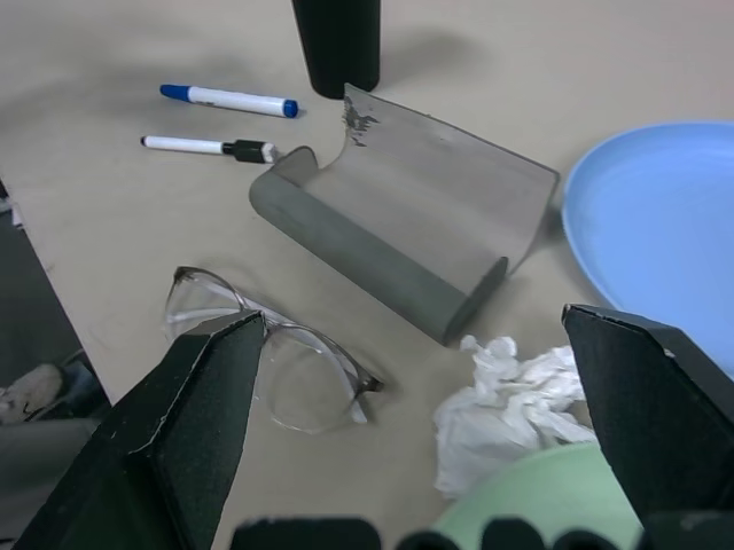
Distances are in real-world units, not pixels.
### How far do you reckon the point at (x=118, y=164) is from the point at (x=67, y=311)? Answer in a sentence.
The point at (x=67, y=311) lies at a distance from the point at (x=118, y=164) of about 12 centimeters.

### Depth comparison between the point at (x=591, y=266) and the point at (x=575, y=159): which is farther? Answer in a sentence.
Comparing the point at (x=591, y=266) with the point at (x=575, y=159), the object at greater depth is the point at (x=575, y=159).

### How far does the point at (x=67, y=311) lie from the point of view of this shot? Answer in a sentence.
From the viewpoint of this photo, the point at (x=67, y=311) is 26 centimeters away.

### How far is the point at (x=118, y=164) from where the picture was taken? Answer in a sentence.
The distance from the camera to the point at (x=118, y=164) is 33 centimeters.

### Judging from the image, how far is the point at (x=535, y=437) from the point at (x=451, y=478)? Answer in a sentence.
Taking depth into account, the point at (x=535, y=437) and the point at (x=451, y=478) are 4 centimeters apart.

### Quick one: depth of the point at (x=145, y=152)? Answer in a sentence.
The camera sees the point at (x=145, y=152) at a depth of 33 centimeters.

